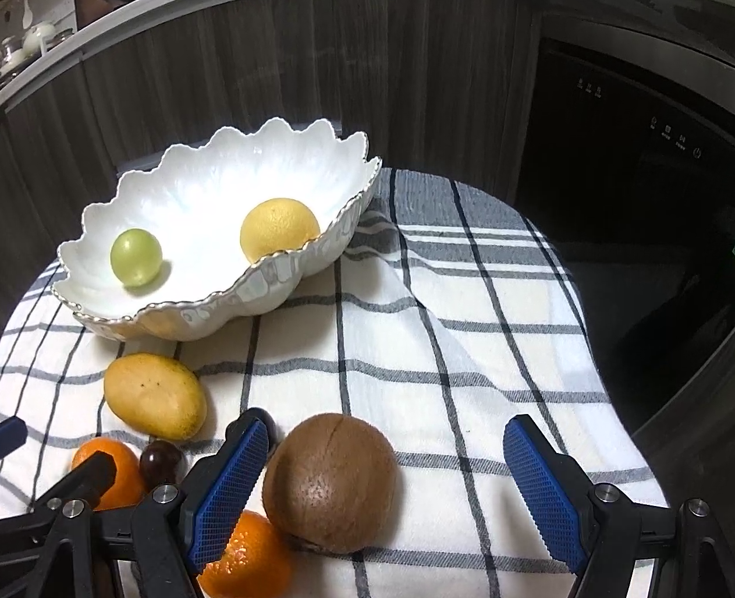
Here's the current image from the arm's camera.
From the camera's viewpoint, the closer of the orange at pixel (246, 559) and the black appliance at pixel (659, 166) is the orange.
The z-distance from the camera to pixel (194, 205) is 343 mm.
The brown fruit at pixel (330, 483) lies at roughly 119 mm from the camera.
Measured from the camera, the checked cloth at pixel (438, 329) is 217 mm away.
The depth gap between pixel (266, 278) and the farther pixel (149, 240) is 71 mm.
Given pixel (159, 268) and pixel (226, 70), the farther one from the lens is pixel (226, 70).
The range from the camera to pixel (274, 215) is 228 mm.
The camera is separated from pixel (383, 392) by 197 mm.
